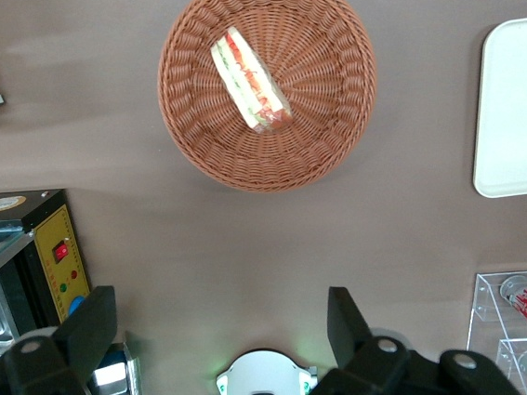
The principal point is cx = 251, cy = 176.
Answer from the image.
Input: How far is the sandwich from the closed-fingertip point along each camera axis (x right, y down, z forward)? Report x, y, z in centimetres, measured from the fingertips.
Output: (1.0, -17.0, 27.5)
